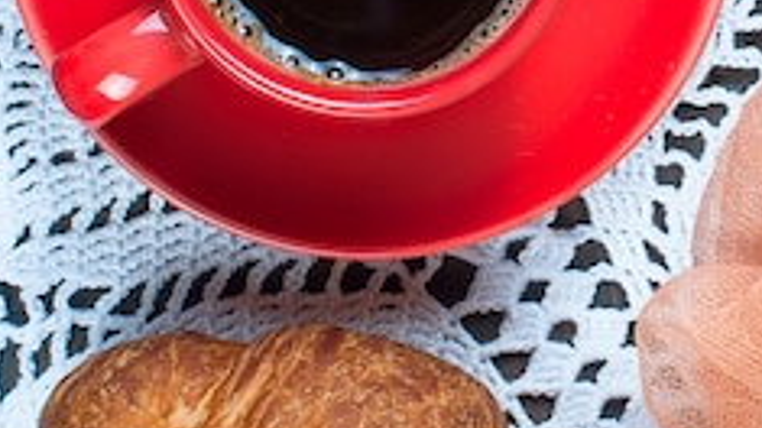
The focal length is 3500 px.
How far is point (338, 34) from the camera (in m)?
0.69
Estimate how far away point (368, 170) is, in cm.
69.3
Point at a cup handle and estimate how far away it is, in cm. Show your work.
Position in the image: (121, 66)
Edge pixels: (63, 95), (179, 34)
Apparent size = √((179 - 63)² + (95 - 34)²) = 131 px
True size ≈ 2.4 cm
Distance from the camera = focal length × true size / apparent size = 3500 × 2.4 / 131 = 64.1 cm
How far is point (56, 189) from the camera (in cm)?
71.2
